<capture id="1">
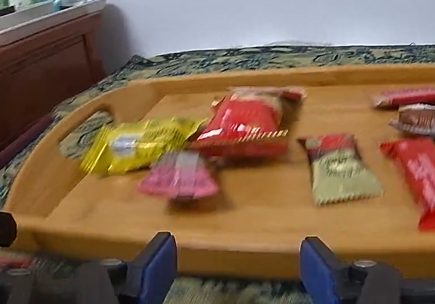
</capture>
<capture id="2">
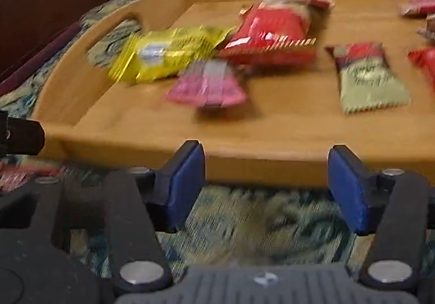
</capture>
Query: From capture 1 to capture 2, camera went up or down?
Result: down
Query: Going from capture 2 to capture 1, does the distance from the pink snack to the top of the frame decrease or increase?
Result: increase
